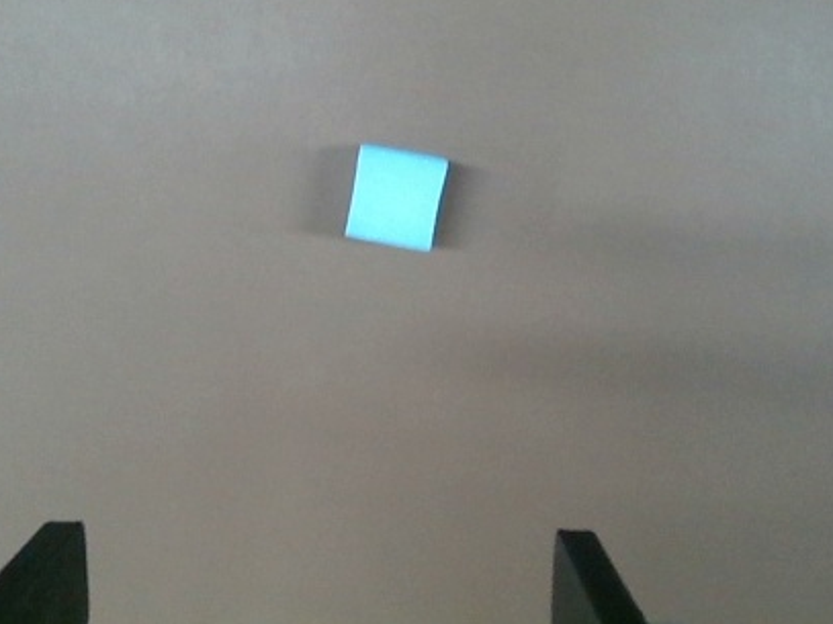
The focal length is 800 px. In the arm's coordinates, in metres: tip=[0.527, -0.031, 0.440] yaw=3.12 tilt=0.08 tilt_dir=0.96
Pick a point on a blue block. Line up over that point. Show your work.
Blue block: pixel (398, 183)
Spot straight below the gripper: (383, 267)
Error right in the image ≈ 0.013 m
Error up in the image ≈ 0.065 m
Image right, in the arm's axes = (cos(yaw), sin(yaw)) = (cos(3.12), sin(3.12)) = (-1.000, 0.022)
Image up, in the arm's axes = (-sin(yaw), cos(yaw)) = (-0.022, -1.000)
Move = error right × image right + error up × image up = 0.013 × (-1.000, 0.022) + 0.065 × (-0.022, -1.000) = (-0.014, -0.065) m
New position = tip + move = (0.527, -0.031) + (-0.014, -0.065) = (0.513, -0.096) m
Distance to move = √((-0.014)² + (-0.065)²) = 0.066 m
Lined up before moving (within 0.02 m)? 0.066 ≥ 0.02, so no
